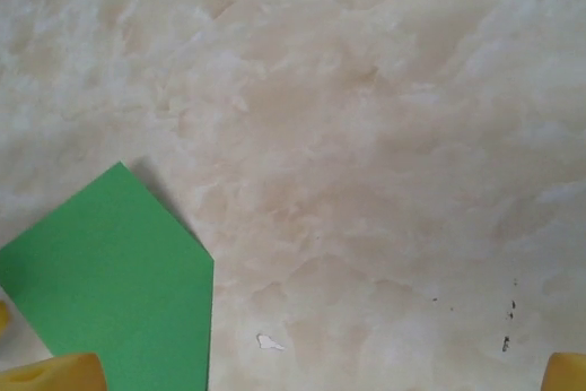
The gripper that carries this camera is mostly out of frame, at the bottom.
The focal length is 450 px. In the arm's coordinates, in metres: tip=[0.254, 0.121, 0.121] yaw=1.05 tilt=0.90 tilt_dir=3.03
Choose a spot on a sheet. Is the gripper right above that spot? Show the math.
Sheet: pixel (119, 294)
Spot straight below the gripper: (442, 373)
Gap right in the picture ≈ -0.177 m
Gap up in the picture ≈ 0.044 m
Picture right, in the arm's axes = (cos(yaw), sin(yaw)) = (cos(1.05), sin(1.05)) = (0.498, 0.867)
Picture up, in the arm's axes = (-sin(yaw), cos(yaw)) = (-0.867, 0.498)
Move = gap right × picture right + gap up × picture up = -0.177 × (0.498, 0.867) + 0.044 × (-0.867, 0.498) = (-0.126, -0.132) m
New position = tip + move = (0.254, 0.121) + (-0.126, -0.132) = (0.128, -0.011) m
Length of the move = √((-0.126)² + (-0.132)²) = 0.182 m
Lined up (within 0.02 m)? 0.182 ≥ 0.02, so no
